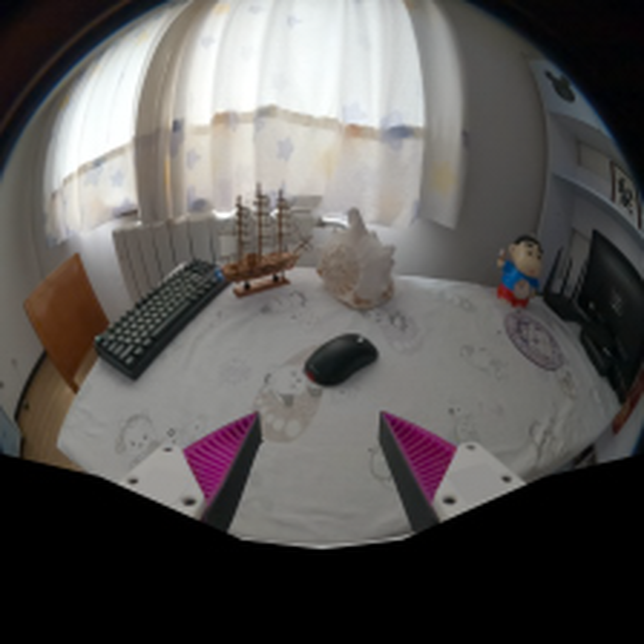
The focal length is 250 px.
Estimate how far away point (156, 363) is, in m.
0.35
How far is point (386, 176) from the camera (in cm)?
62.3
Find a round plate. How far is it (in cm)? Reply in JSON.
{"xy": [536, 337], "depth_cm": 48.1}
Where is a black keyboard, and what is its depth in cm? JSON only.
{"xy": [159, 317], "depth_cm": 39.5}
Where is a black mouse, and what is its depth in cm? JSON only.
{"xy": [340, 357], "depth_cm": 37.0}
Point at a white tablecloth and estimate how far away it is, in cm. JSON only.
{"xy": [317, 475], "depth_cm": 24.9}
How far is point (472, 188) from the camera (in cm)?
68.7
